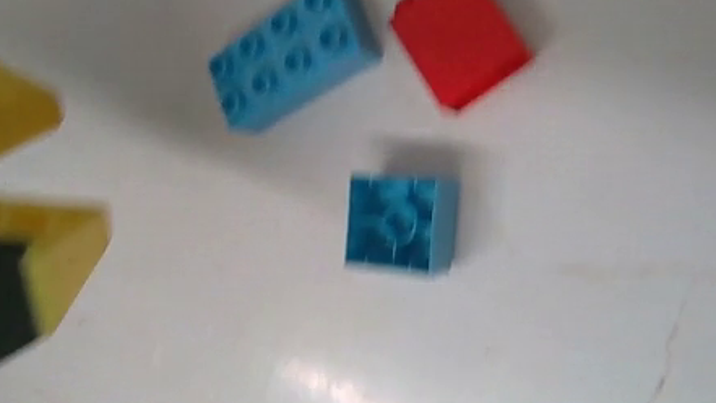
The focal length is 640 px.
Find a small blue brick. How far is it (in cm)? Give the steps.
Pixel: (317, 41)
Edges: (218, 98), (363, 12)
Size in pixels = sqrt((363 - 218)^2 + (98 - 12)^2) = 169 px
Real size ≈ 6.4 cm
Depth = focal length * real size / size in pixels = 640 * 6.4 / 169 = 24.2 cm
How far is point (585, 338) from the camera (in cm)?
20.1
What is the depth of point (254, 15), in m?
0.270
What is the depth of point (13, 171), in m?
0.371
